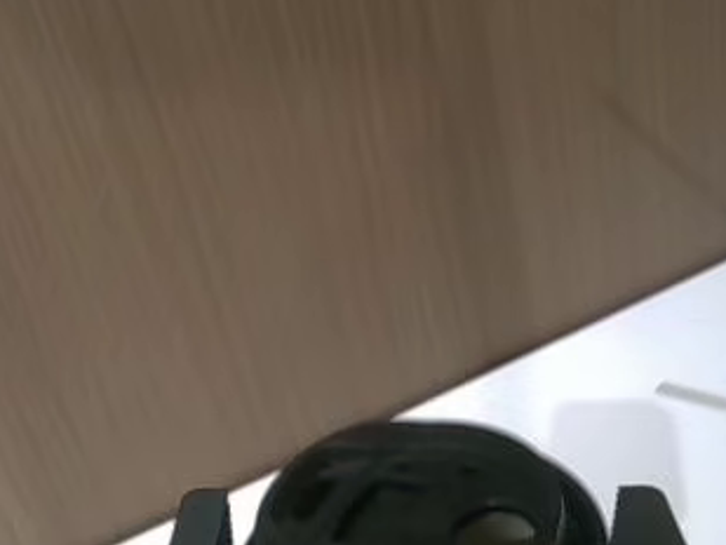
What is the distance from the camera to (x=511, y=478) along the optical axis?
0.696 ft

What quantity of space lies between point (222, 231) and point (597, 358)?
7.52 inches

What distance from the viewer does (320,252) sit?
1.303 feet

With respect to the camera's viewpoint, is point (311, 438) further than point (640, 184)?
No

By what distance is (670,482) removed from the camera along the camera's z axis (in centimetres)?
35.4

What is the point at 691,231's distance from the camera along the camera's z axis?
49.1cm

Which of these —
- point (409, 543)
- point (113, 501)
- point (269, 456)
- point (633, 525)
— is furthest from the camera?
point (269, 456)

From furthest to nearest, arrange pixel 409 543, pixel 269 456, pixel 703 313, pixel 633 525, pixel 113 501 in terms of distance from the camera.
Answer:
pixel 703 313
pixel 269 456
pixel 113 501
pixel 409 543
pixel 633 525

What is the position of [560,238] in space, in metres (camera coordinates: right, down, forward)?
(0.097, -0.016, 0.452)

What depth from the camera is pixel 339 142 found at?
386 mm

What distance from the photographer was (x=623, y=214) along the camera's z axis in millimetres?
465

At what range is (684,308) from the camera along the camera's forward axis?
18.26 inches

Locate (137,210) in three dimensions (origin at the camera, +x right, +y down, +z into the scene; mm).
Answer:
(-86, -23, 357)

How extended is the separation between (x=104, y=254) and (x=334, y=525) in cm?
18.5

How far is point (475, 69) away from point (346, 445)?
0.221 metres

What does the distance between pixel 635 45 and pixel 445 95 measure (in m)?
0.104

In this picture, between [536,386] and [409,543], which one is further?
[536,386]

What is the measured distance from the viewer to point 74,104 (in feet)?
1.101

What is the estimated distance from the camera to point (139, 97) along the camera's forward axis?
345 millimetres

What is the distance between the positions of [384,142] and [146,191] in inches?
4.00

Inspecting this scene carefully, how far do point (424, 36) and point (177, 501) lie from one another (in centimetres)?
22.5

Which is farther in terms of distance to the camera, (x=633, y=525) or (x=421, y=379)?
(x=421, y=379)

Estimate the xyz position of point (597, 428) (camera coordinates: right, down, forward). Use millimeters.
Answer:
(102, 68, 393)
